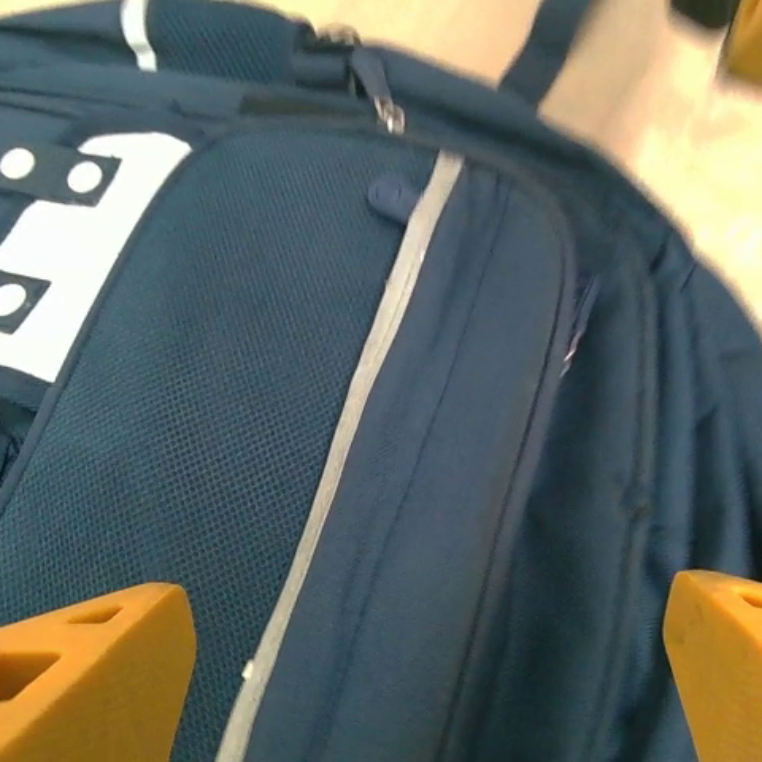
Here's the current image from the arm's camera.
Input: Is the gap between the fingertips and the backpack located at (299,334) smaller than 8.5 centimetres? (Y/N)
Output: N
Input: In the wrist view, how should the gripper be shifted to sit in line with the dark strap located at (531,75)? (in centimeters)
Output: 5 centimetres to the right, 7 centimetres up
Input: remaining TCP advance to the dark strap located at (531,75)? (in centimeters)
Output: Around 26 centimetres
